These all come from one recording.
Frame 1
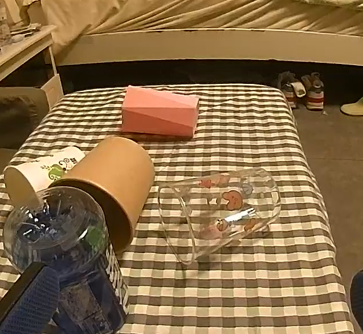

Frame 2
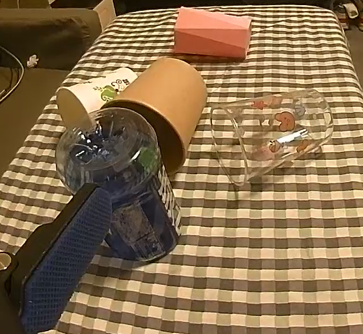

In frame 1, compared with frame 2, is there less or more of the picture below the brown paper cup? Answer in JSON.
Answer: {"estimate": "less"}
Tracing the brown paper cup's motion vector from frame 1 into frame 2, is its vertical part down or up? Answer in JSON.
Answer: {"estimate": "up"}
